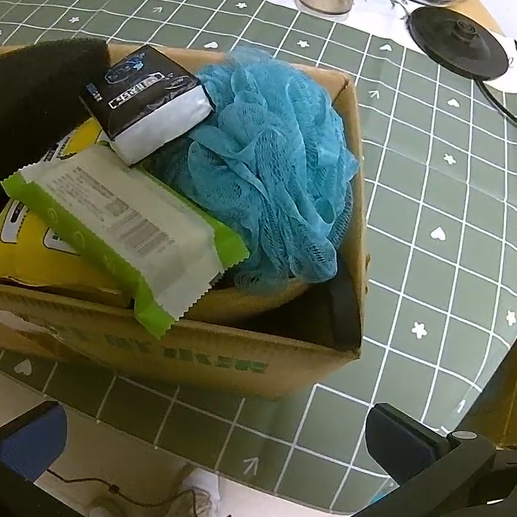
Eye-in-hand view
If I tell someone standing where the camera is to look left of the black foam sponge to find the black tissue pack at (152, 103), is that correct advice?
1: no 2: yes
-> 1: no
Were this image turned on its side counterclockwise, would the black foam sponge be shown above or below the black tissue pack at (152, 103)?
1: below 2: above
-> 1: below
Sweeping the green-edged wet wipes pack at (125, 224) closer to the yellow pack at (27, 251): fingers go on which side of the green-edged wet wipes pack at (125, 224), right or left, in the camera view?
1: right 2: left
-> 1: right
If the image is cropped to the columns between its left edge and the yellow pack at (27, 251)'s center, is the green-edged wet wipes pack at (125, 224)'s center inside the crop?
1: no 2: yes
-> 1: no
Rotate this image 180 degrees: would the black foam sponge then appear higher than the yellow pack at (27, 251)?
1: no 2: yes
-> 1: no
